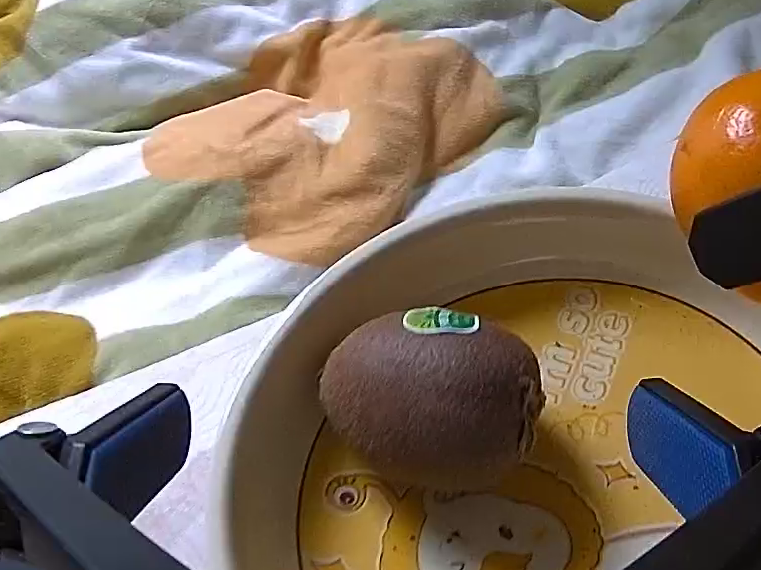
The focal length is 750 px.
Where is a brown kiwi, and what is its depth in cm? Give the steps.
Position in the image: (431, 403)
Endpoints: (318, 382), (542, 414)
Span in pixels = √((542 - 318)² + (414 - 382)²) = 226 px
Actual span ≈ 5.9 cm
Distance = focal length · actual span / span in pixels = 750 · 5.9 / 226 = 19.6 cm
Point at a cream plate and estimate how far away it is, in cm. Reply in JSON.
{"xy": [521, 214], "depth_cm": 23.5}
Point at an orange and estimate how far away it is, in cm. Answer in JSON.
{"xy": [751, 139], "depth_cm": 14.9}
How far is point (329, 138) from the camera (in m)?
0.556
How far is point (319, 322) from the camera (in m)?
0.212
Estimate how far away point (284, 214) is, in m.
0.510
